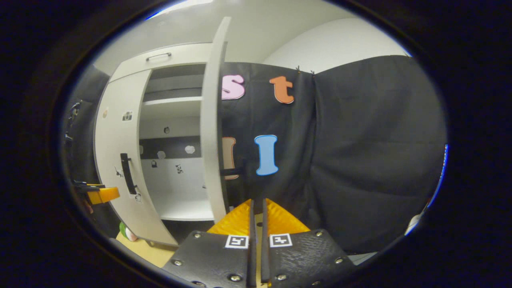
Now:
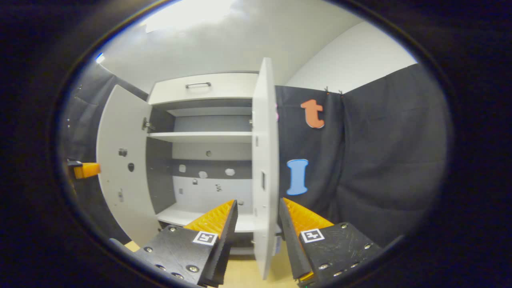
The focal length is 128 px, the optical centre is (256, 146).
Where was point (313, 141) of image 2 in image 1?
[282, 117]
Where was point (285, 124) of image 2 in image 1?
[251, 99]
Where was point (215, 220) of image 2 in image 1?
on the gripper
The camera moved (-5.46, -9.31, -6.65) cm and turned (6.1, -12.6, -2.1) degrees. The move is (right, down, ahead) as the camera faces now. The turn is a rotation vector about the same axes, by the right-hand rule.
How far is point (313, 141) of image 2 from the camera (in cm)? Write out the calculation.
Same point in image 1: (282, 117)
Lens distortion: too large to triangulate
Depth: about 94.8 cm
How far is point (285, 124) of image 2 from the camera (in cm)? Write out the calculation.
Same point in image 1: (251, 99)
Lens distortion: too large to triangulate
Depth: about 94.5 cm
